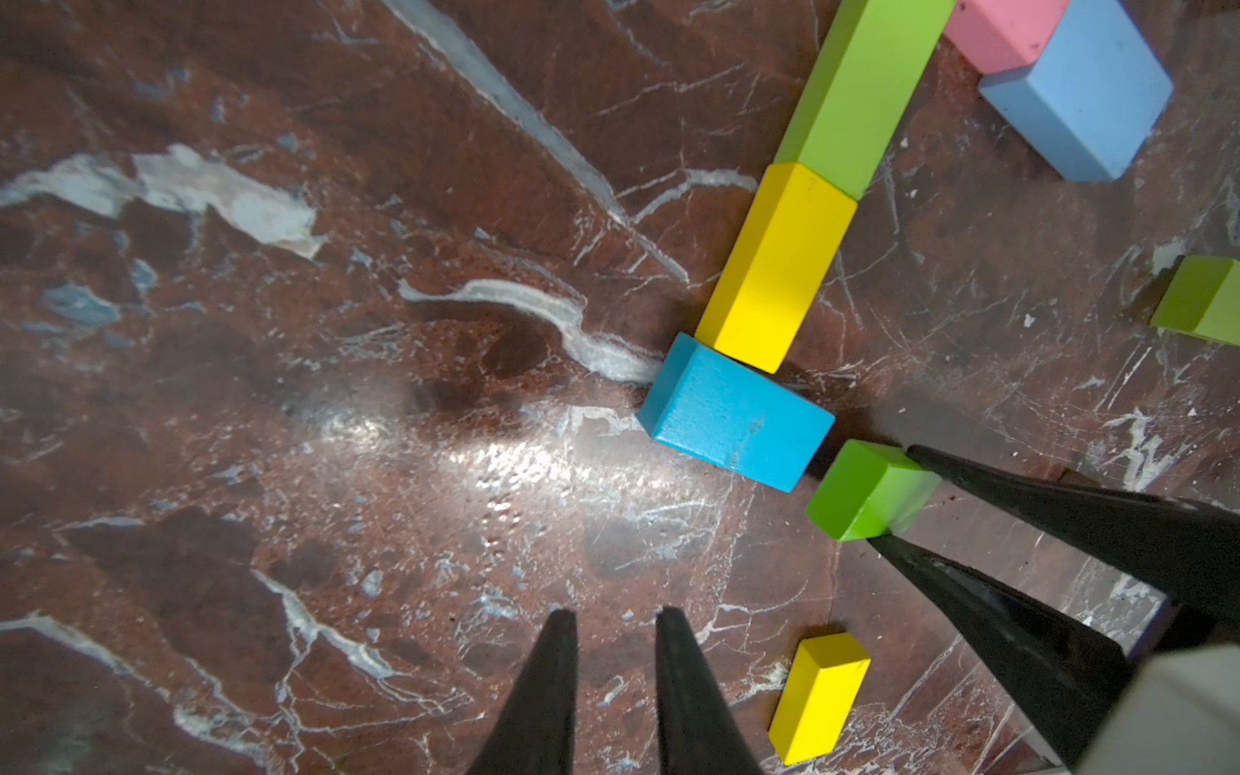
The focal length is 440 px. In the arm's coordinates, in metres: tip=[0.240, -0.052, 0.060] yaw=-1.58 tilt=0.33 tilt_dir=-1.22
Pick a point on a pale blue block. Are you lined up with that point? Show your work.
Pale blue block: pixel (717, 410)
Going straight down, the gripper lands at: (568, 496)
Offset right in the picture ≈ 0.043 m
Offset up in the picture ≈ 0.029 m
Picture right, in the arm's axes = (cos(yaw), sin(yaw)) = (cos(-1.58), sin(-1.58)) = (-0.009, -1.000)
Picture up, in the arm's axes = (-sin(yaw), cos(yaw)) = (1.000, -0.009)
Move = offset right × picture right + offset up × picture up = 0.043 × (-0.009, -1.000) + 0.029 × (1.000, -0.009) = (0.029, -0.043) m
New position = tip + move = (0.240, -0.052) + (0.029, -0.043) = (0.269, -0.095) m
Distance to move = √(0.029² + (-0.043)²) = 0.052 m
Lined up (within 0.02 m)? 0.052 ≥ 0.02, so no
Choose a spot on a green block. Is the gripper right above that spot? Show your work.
Green block: pixel (880, 41)
Going straight down, the gripper lands at: (568, 496)
Offset right in the picture ≈ 0.081 m
Offset up in the picture ≈ 0.119 m
Picture right, in the arm's axes = (cos(yaw), sin(yaw)) = (cos(-1.58), sin(-1.58)) = (-0.009, -1.000)
Picture up, in the arm's axes = (-sin(yaw), cos(yaw)) = (1.000, -0.009)
Move = offset right × picture right + offset up × picture up = 0.081 × (-0.009, -1.000) + 0.119 × (1.000, -0.009) = (0.118, -0.082) m
New position = tip + move = (0.240, -0.052) + (0.118, -0.082) = (0.358, -0.134) m
Distance to move = √(0.118² + (-0.082)²) = 0.144 m
Lined up (within 0.02 m)? 0.144 ≥ 0.02, so no
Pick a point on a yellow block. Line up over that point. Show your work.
Yellow block: pixel (803, 211)
Going straight down, the gripper lands at: (568, 496)
Offset right in the picture ≈ 0.065 m
Offset up in the picture ≈ 0.081 m
Picture right, in the arm's axes = (cos(yaw), sin(yaw)) = (cos(-1.58), sin(-1.58)) = (-0.009, -1.000)
Picture up, in the arm's axes = (-sin(yaw), cos(yaw)) = (1.000, -0.009)
Move = offset right × picture right + offset up × picture up = 0.065 × (-0.009, -1.000) + 0.081 × (1.000, -0.009) = (0.080, -0.066) m
New position = tip + move = (0.240, -0.052) + (0.080, -0.066) = (0.320, -0.118) m
Distance to move = √(0.080² + (-0.066)²) = 0.104 m
Lined up to begin with (within 0.02 m)? 0.104 ≥ 0.02, so no
